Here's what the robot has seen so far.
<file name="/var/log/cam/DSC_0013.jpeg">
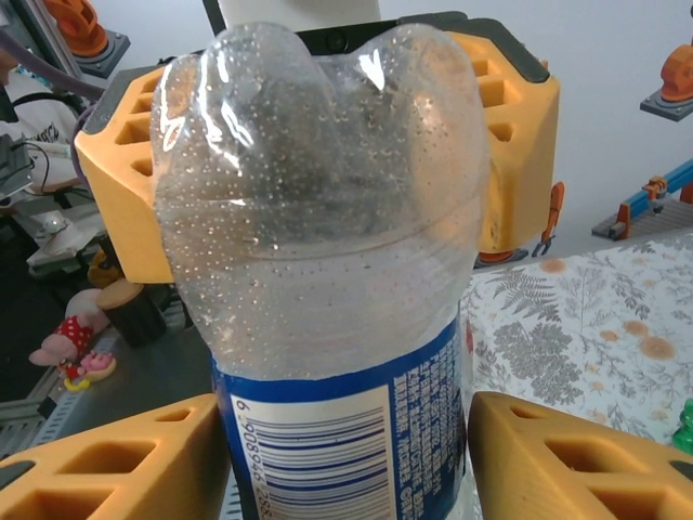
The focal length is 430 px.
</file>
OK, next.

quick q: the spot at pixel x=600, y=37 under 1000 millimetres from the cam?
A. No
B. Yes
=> B
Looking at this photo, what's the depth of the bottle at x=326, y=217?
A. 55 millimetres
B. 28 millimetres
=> A
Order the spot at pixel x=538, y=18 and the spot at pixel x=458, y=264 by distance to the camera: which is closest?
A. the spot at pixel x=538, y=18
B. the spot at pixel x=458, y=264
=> B
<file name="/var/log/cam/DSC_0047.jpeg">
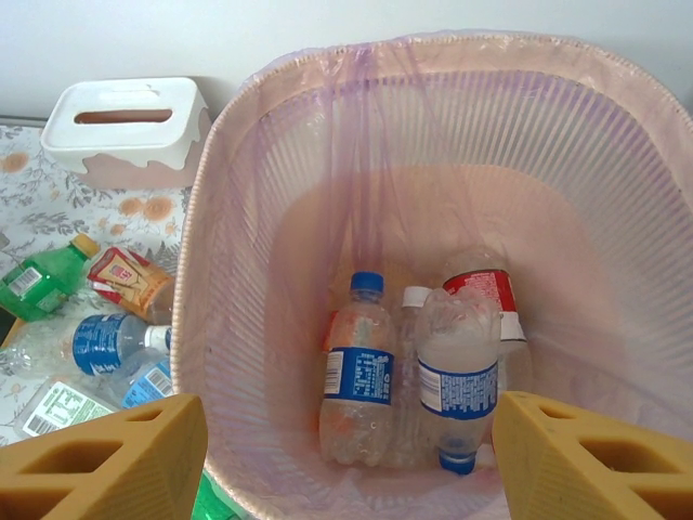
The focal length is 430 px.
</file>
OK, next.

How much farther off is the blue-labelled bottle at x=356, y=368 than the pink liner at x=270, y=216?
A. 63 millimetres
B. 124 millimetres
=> A
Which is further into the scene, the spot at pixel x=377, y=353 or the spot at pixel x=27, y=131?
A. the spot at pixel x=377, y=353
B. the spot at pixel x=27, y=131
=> B
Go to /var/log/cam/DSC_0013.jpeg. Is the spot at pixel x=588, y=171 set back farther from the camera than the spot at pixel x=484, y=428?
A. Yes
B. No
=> A
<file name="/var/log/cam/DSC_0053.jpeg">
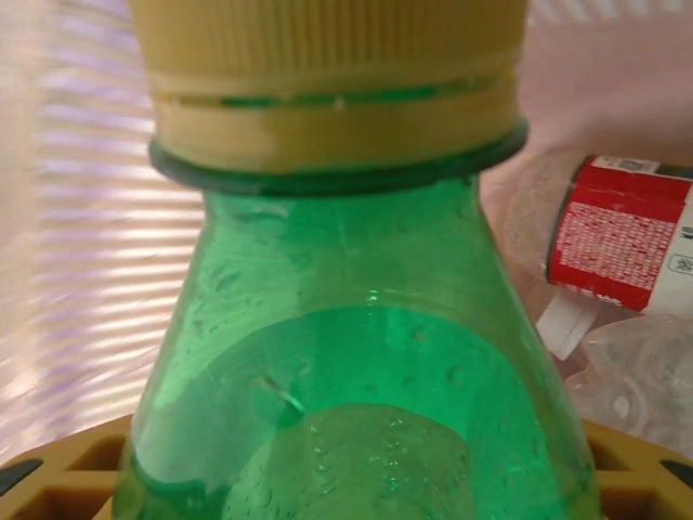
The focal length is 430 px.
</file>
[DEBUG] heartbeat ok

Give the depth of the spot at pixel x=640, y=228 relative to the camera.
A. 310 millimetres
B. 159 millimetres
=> B
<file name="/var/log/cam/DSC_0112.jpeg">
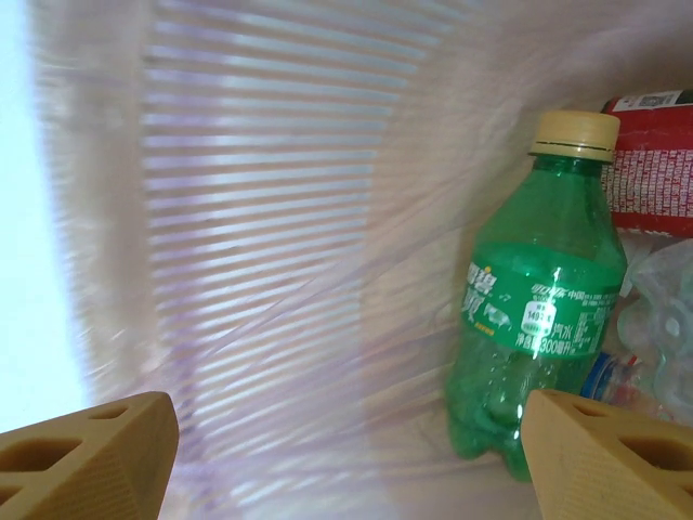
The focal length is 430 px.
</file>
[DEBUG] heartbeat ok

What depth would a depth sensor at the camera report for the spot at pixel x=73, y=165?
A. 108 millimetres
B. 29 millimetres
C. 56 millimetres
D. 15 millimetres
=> A
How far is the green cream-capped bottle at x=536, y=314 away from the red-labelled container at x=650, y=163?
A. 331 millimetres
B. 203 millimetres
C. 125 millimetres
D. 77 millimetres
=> D
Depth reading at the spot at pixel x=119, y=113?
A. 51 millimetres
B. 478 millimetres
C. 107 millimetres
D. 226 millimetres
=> C
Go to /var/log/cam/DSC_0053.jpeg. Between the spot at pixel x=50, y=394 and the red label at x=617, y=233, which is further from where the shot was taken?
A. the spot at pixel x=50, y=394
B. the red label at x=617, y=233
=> A
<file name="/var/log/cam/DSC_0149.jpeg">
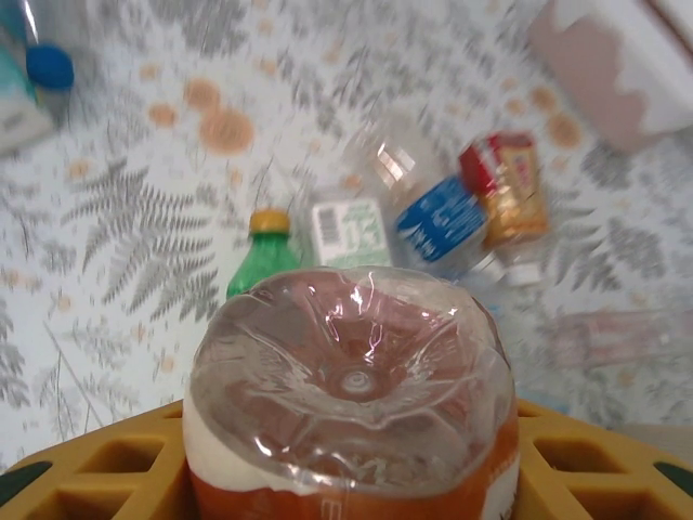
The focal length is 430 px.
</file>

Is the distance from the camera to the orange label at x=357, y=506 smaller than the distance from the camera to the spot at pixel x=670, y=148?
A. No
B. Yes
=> B
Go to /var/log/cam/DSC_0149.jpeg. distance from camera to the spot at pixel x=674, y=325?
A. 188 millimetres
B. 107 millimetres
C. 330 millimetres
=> C
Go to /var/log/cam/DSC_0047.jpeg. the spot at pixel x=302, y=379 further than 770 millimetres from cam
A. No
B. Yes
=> A
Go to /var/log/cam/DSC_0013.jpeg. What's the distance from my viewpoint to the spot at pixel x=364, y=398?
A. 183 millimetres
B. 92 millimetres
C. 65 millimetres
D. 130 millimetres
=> C
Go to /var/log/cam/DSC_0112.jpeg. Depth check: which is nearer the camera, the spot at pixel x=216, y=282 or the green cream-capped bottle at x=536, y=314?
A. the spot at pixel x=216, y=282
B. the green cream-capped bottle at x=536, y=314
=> A
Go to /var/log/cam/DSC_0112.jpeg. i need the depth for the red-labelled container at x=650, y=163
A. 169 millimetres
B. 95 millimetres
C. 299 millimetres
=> A
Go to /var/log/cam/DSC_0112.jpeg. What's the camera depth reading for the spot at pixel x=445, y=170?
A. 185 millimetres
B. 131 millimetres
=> A
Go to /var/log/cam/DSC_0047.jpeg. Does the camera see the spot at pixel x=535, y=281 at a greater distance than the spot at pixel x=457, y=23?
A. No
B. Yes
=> A
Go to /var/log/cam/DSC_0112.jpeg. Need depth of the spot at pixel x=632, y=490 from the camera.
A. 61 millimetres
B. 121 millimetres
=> A
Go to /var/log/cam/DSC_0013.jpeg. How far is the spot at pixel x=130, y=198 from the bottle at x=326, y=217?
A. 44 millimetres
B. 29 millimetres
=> A
